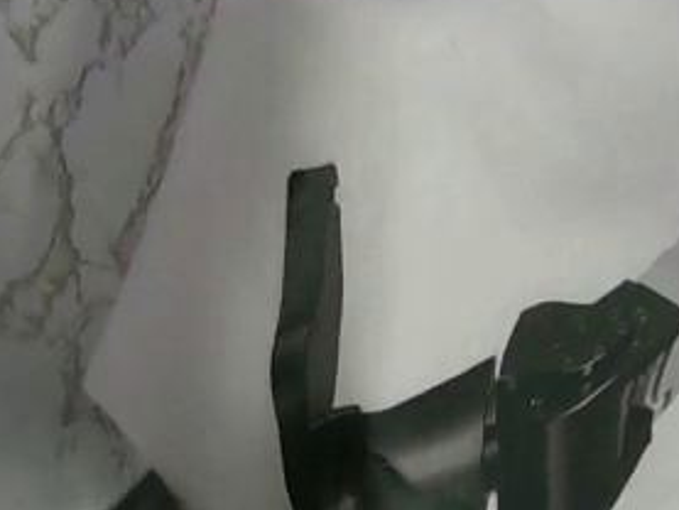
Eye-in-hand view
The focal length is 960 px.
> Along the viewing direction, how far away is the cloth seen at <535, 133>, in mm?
145
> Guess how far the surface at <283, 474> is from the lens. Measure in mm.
128
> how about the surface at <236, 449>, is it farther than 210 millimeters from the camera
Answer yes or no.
no
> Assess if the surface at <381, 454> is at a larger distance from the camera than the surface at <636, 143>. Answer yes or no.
no
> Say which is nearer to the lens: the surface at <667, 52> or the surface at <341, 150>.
surface at <341, 150>
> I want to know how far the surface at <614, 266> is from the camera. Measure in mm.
169
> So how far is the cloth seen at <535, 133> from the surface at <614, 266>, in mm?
36
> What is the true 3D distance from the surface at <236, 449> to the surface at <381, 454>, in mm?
23
